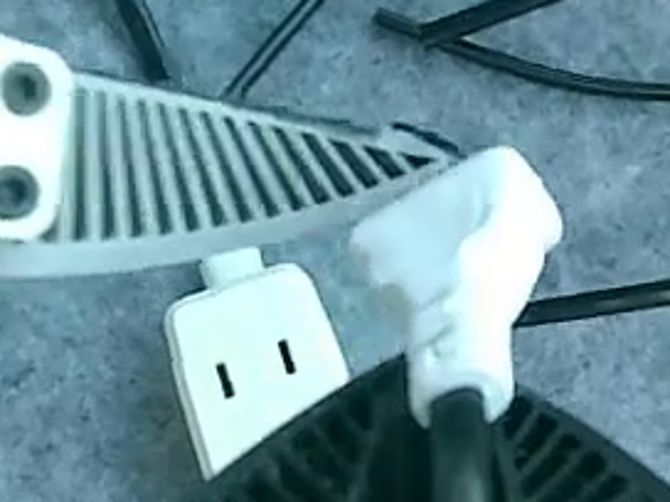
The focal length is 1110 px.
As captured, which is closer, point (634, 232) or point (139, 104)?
point (139, 104)

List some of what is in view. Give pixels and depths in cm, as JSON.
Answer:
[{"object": "white two-prong plug", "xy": [456, 259], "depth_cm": 11.9}, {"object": "loose white outlet socket", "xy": [257, 367], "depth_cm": 21.3}]

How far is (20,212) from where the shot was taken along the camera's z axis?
12.4 cm

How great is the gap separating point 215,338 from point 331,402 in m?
0.10

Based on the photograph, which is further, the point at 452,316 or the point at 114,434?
the point at 114,434

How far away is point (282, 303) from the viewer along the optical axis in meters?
0.21

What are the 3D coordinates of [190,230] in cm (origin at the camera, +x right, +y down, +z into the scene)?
(-1.7, -0.3, 13.8)

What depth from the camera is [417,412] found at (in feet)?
0.38

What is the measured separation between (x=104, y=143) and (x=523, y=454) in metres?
0.06

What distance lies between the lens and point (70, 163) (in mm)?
129

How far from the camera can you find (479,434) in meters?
0.11

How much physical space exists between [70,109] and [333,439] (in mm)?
47

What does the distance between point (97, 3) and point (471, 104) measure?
7.9 cm

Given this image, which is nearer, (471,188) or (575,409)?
(471,188)

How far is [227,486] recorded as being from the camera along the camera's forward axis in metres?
0.10

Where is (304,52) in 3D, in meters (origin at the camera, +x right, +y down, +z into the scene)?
(-0.007, -0.041, 0.234)

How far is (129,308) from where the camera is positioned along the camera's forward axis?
233mm

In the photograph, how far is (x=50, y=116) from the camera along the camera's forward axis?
12.4 cm
